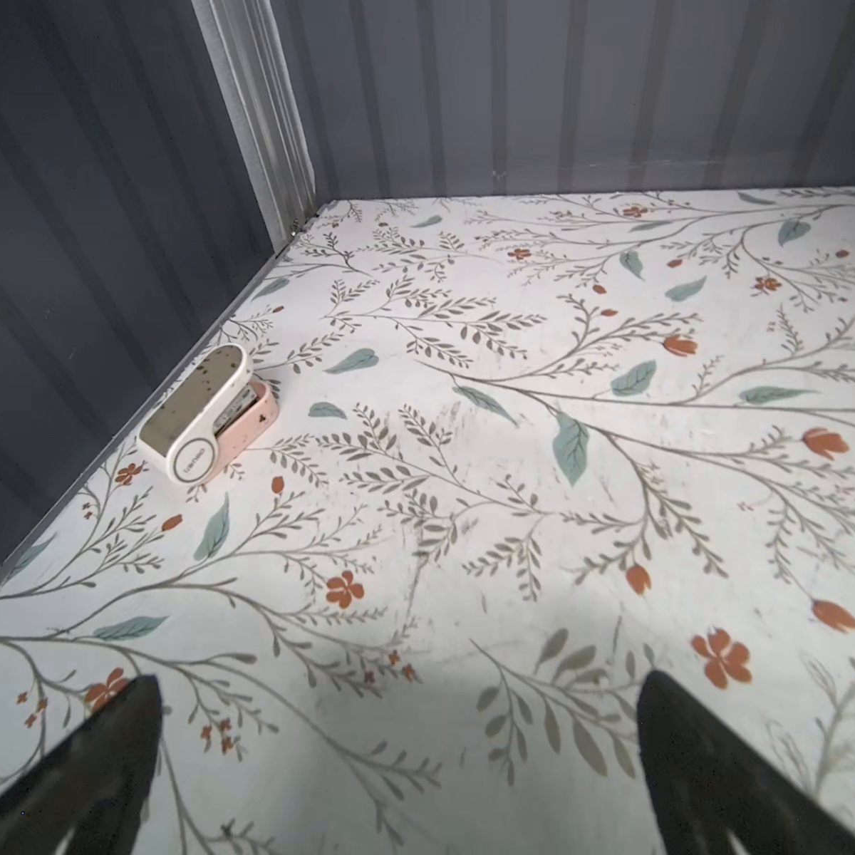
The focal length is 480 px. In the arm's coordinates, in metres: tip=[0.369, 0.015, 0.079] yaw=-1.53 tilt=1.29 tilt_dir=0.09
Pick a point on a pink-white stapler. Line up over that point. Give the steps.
Pink-white stapler: pixel (208, 415)
Where the gripper would land: (430, 793)
Gap right in the image ≈ -0.091 m
Gap up in the image ≈ 0.131 m
Image right, in the arm's axes = (cos(yaw), sin(yaw)) = (cos(-1.53), sin(-1.53)) = (0.041, -0.999)
Image up, in the arm's axes = (-sin(yaw), cos(yaw)) = (0.999, 0.041)
Move = gap right × image right + gap up × image up = -0.091 × (0.041, -0.999) + 0.131 × (0.999, 0.041) = (0.127, 0.096) m
Target = tip + move = (0.369, 0.015) + (0.127, 0.096) = (0.496, 0.111) m
Distance to move = √(0.127² + 0.096²) = 0.159 m
Already lined up (within 0.02 m)? 0.159 ≥ 0.02, so no
